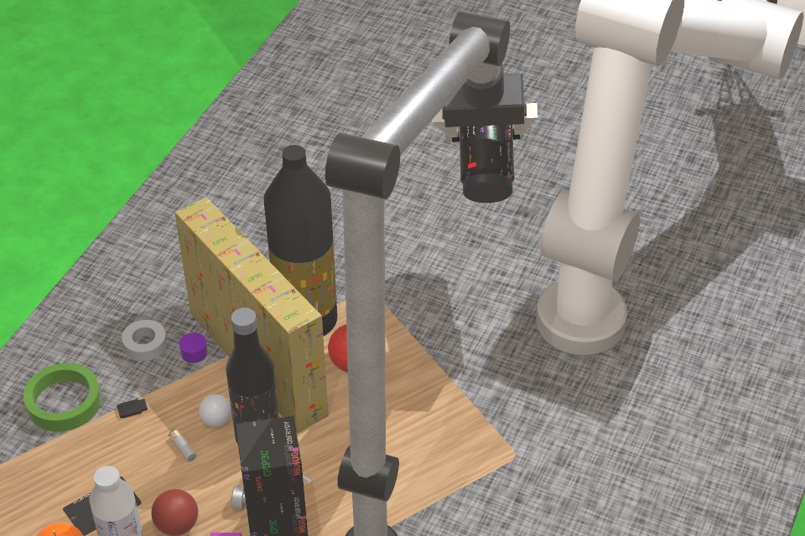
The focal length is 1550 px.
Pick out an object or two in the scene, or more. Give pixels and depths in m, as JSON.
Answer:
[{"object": "bottle", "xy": [114, 505], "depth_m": 1.846}]

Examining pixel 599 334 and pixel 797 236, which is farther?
pixel 797 236

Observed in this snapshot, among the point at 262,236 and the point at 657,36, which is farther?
the point at 262,236

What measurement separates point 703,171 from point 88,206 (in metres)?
1.610

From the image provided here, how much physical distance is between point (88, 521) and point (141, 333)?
0.313m

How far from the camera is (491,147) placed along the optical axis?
1.959 meters

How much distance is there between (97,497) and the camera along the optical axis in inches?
72.67

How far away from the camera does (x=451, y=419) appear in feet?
6.778

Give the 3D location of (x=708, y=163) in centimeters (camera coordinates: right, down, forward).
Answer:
(47.6, -16.3, 241.7)

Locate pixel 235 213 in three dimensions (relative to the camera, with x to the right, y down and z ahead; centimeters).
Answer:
(-25.3, -8.3, 234.7)

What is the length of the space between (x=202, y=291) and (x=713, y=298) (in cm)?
72.4

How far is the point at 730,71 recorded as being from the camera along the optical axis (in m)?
2.577

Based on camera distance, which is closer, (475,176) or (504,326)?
(475,176)

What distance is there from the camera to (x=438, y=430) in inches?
80.80

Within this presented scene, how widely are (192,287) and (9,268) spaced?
1.349 m

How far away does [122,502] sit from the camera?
1851 mm

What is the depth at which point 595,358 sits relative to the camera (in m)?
2.139

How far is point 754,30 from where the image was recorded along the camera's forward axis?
2.041 meters
